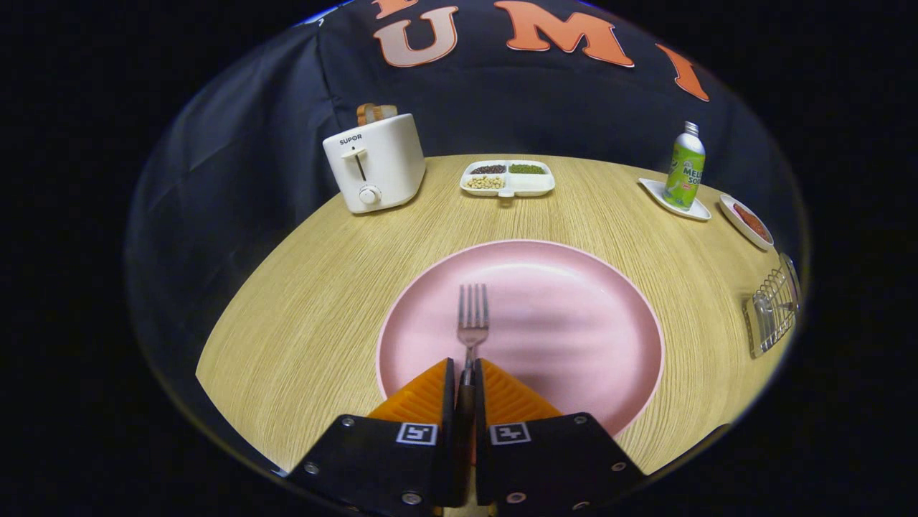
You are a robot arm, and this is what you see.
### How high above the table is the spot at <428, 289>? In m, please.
0.021 m.

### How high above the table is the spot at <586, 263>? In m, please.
0.023 m.

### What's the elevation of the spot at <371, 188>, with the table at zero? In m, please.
0.058 m.

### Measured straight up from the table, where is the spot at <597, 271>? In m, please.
0.022 m.

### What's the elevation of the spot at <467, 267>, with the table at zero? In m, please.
0.017 m.

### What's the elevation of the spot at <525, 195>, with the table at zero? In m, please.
0.000 m.

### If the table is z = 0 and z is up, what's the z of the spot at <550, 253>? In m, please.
0.021 m.

